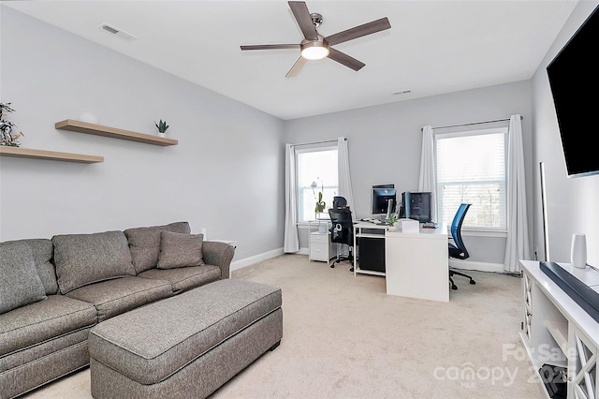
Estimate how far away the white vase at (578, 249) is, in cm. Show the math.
Edges: (578, 233), (578, 268)
Physical size ≈ 23.5 cm
Apparent size = 268 − 233 = 35 px
Focal length ≈ 300 px
Depth = focal length × physical size ÷ apparent size = 300 × 23.5 ÷ 35 = 201.4 cm
